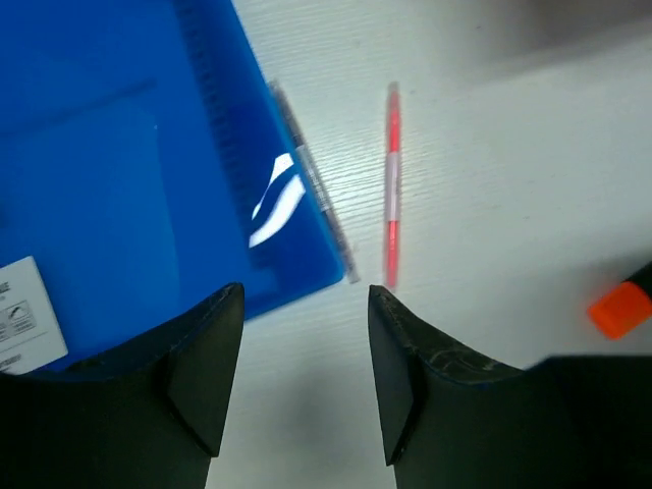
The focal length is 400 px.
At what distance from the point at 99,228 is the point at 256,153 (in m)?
0.116

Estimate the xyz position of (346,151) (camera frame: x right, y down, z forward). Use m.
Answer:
(0.020, -0.069, 0.285)

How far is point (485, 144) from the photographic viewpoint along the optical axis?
0.286 meters

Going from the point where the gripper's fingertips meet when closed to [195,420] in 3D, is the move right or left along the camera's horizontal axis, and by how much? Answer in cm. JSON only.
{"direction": "left", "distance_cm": 2.3}

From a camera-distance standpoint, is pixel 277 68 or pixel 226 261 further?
pixel 277 68

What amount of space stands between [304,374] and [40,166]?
0.229 m

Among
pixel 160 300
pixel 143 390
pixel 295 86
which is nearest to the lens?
pixel 143 390

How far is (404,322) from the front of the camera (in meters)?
0.104

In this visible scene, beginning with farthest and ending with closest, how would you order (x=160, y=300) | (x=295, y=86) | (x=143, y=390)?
(x=295, y=86), (x=160, y=300), (x=143, y=390)

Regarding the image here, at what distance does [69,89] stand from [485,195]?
298mm

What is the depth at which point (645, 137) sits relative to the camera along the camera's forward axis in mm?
287

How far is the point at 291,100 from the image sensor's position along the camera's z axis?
28.8cm

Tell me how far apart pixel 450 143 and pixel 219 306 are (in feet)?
0.751

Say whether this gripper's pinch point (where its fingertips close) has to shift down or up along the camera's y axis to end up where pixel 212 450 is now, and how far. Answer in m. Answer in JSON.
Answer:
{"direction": "down", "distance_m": 0.037}

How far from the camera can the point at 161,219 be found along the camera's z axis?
10.47 inches

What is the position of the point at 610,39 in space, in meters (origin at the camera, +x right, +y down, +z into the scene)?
(0.215, -0.154, 0.292)

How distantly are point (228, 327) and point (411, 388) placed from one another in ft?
0.217

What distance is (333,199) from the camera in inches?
11.15

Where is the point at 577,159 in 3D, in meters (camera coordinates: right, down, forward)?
(0.187, -0.064, 0.285)

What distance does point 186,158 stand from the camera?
10.54 inches

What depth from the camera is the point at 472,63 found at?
0.952ft

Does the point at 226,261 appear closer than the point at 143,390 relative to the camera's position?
No

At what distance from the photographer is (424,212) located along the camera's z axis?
283 millimetres

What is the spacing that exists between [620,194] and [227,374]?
303mm

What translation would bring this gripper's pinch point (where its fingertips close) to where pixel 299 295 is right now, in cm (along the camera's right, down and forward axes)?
(-0.8, 1.6, 12.3)

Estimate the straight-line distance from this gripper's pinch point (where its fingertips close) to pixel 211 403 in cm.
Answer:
5.6

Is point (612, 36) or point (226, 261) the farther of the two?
point (612, 36)
